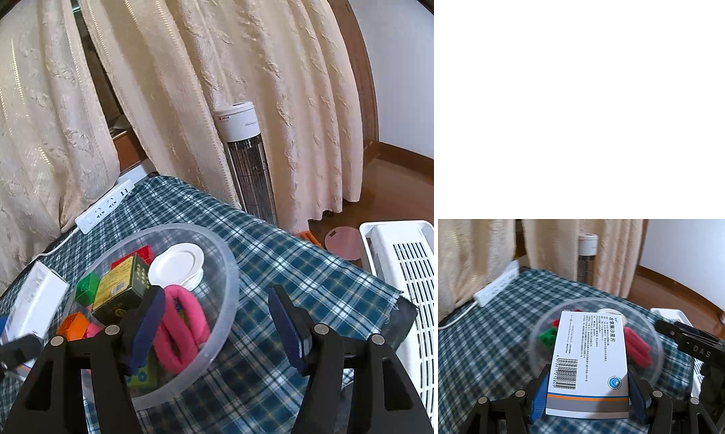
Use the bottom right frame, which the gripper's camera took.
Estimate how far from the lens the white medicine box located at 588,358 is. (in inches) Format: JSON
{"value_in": 4.4}
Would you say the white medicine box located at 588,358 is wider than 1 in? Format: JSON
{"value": true}
